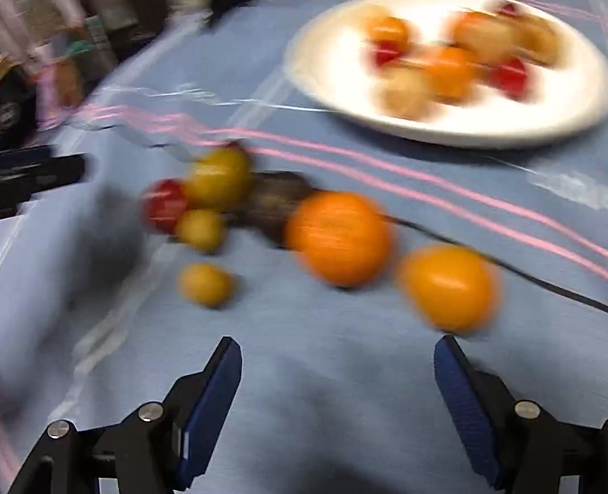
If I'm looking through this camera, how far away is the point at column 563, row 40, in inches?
That's 7.5 in.

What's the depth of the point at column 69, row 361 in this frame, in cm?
Approximately 20.2 cm.

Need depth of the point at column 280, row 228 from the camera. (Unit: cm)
Estimated at 18.9 cm.

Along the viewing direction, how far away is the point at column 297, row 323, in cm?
It's roughly 17.3 cm from the lens.

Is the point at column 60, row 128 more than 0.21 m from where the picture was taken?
Yep

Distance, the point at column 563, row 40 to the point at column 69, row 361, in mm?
469 mm

